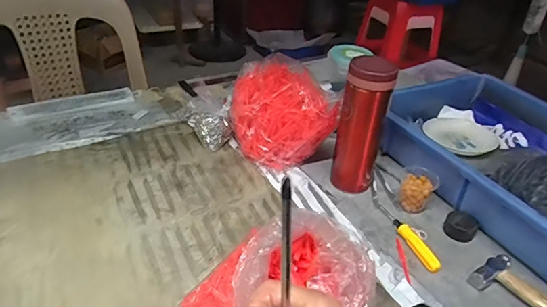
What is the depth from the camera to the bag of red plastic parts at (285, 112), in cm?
64.8
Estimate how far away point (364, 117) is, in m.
0.532
